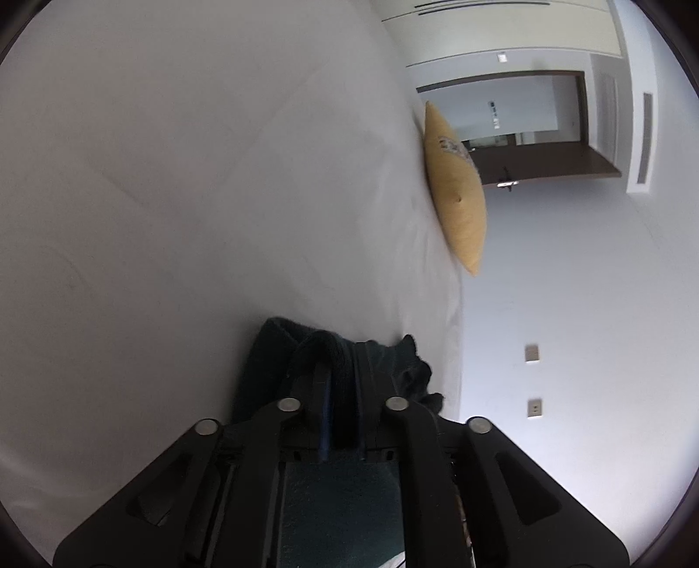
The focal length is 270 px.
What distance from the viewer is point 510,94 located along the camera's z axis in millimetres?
2129

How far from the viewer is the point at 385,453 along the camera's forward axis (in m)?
0.07

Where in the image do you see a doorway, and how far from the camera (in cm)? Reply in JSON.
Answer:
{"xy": [524, 127], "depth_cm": 250.5}

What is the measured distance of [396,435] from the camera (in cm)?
7.0

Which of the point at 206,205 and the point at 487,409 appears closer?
the point at 206,205

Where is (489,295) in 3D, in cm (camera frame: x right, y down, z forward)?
(110.1, 8.3, 179.2)

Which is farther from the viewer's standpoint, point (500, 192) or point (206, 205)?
point (500, 192)

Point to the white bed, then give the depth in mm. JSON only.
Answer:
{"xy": [174, 175], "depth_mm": 96}

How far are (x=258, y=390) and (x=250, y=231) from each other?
81mm

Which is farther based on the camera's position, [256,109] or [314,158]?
[314,158]

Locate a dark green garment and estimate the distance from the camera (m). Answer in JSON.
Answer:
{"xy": [266, 358], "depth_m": 0.129}

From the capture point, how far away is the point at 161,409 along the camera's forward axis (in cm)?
8.1

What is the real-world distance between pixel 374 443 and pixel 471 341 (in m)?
1.89

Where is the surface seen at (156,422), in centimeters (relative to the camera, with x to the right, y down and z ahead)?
(-7.2, 5.4, 7.7)

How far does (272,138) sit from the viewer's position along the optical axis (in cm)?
15.1

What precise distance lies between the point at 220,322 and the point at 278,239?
60 millimetres

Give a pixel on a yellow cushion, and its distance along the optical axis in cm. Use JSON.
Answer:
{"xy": [456, 192], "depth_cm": 51.7}

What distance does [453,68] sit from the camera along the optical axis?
5.936 ft

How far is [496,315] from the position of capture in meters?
1.69

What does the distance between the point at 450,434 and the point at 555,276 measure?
217.4cm

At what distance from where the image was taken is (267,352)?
0.13m
